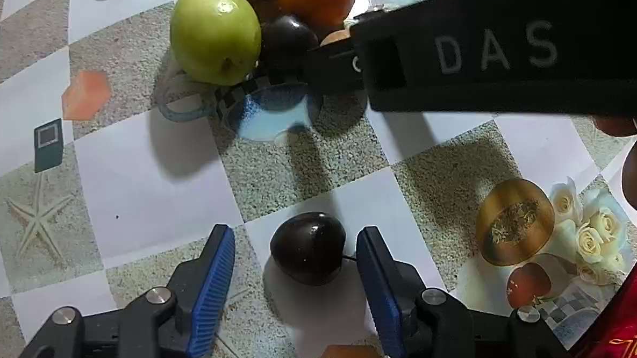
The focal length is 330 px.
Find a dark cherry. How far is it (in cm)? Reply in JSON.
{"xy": [307, 255], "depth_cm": 11.1}
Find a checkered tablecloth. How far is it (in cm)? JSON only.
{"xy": [136, 166], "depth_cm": 13.3}
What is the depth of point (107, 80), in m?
0.145
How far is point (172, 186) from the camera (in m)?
0.132
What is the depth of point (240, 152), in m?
0.138
